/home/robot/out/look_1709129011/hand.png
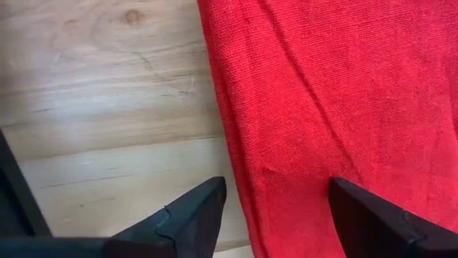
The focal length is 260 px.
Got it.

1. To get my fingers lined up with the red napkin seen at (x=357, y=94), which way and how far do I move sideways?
1.3 inches right.
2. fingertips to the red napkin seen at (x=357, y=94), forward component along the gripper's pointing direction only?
Roughly 0.4 inches.
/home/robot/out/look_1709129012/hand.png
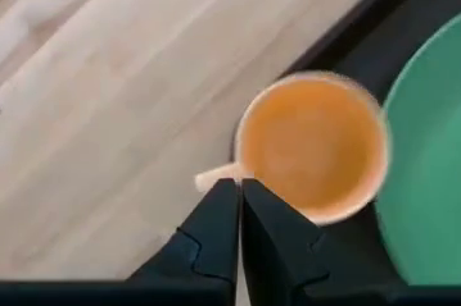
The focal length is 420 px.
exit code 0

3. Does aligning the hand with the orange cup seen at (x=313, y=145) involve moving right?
Yes.
